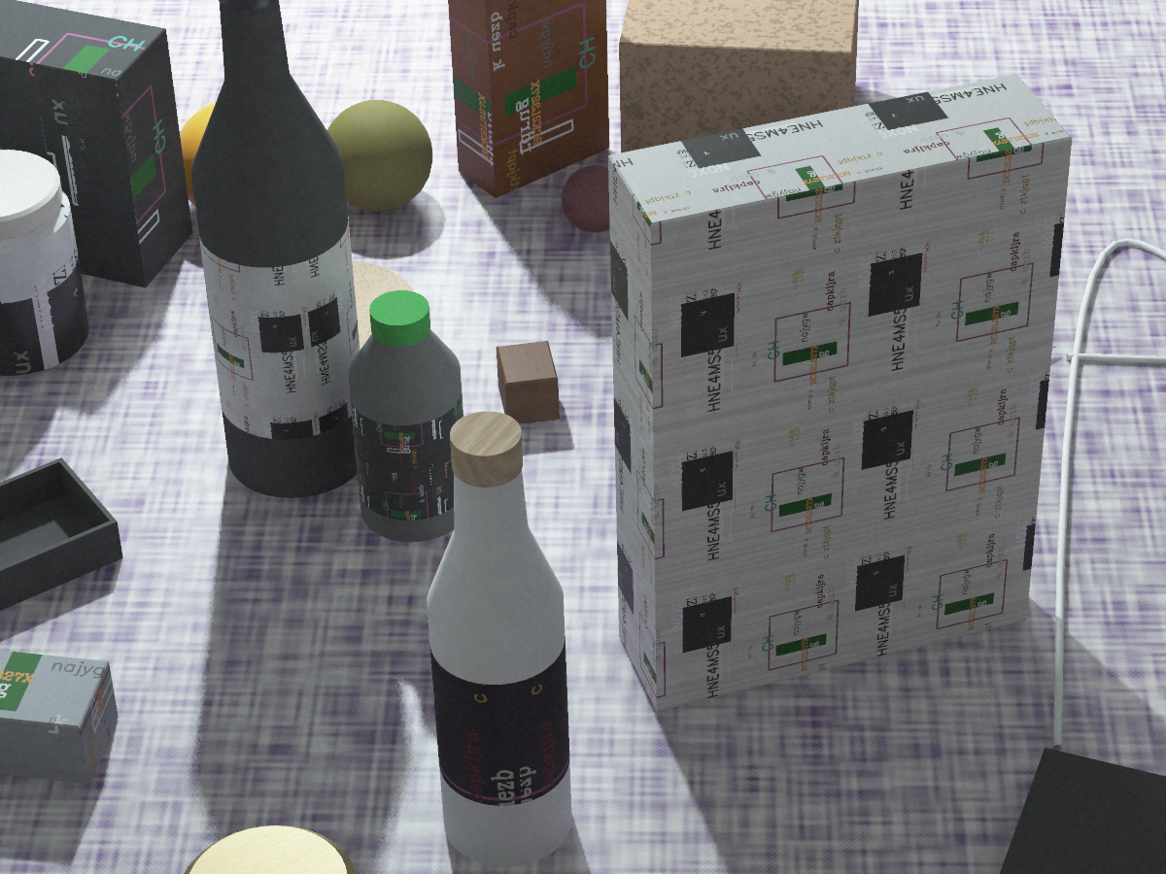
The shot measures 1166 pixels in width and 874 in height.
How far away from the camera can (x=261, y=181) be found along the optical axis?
1437mm

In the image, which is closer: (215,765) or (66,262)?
(215,765)

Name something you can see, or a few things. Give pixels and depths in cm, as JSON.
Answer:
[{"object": "ball", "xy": [588, 199], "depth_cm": 171.6}, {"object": "box", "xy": [832, 383], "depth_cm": 133.0}]

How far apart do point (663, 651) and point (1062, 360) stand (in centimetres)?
35.9

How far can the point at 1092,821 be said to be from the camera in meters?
1.323

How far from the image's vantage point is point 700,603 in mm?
1387

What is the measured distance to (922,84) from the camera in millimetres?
1863

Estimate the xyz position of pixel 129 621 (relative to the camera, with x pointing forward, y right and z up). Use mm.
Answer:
(1484, -229, -93)

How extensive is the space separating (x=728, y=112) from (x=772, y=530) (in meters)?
0.457

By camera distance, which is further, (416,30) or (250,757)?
(416,30)

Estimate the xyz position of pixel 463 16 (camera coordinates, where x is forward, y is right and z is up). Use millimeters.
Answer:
(1714, -70, 246)

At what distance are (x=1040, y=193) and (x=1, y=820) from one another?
22.12 inches

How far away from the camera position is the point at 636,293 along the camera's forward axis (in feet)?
4.230

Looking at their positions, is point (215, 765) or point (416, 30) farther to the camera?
point (416, 30)

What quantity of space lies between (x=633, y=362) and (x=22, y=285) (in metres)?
0.435

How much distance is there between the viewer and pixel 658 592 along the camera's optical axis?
1.375 metres

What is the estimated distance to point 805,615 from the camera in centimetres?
141.5

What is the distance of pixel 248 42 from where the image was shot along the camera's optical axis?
1408mm
